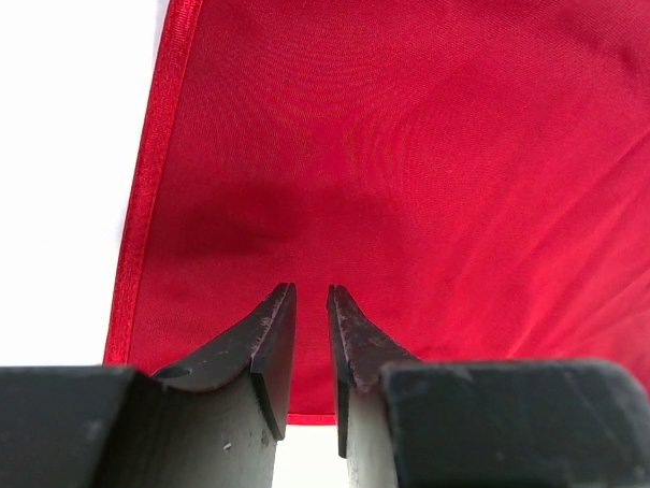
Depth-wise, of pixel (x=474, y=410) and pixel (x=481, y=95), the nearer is pixel (x=474, y=410).
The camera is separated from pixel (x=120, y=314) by 6.2 in.
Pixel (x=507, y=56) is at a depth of 6.3 in.
